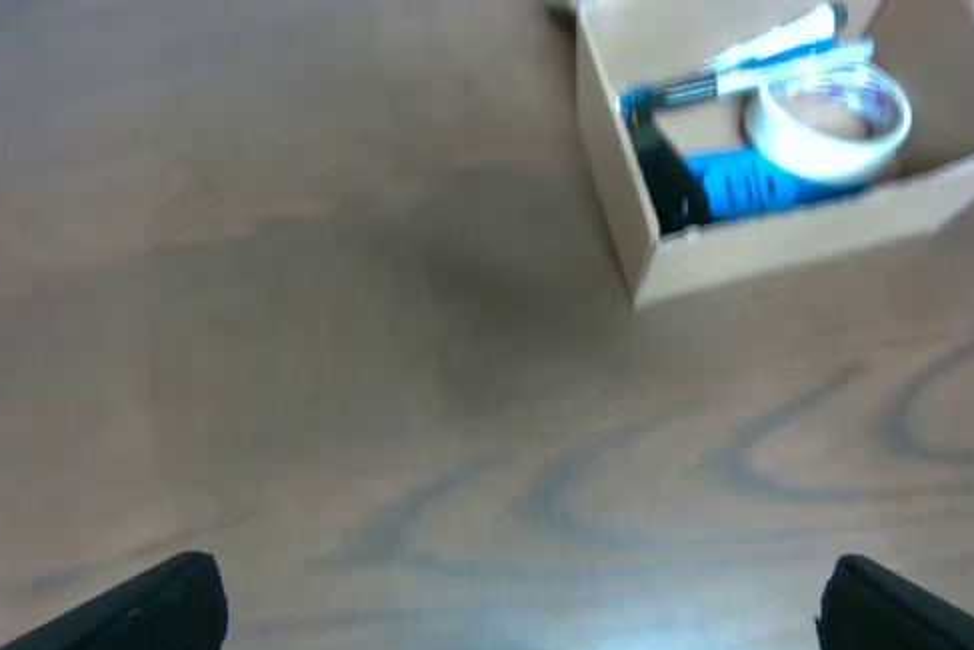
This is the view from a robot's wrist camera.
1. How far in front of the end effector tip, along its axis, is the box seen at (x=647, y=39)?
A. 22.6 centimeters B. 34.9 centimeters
B
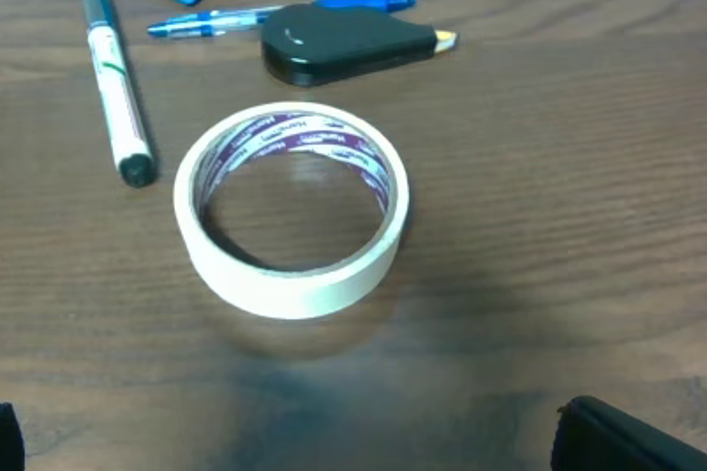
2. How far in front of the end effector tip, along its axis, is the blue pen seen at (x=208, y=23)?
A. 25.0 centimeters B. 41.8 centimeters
A
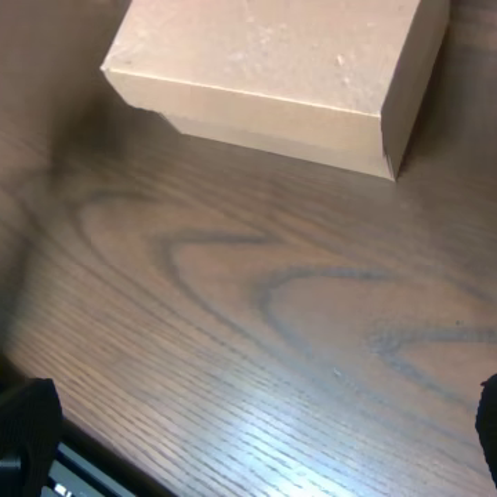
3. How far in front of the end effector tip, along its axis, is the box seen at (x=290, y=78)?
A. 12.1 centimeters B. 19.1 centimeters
B
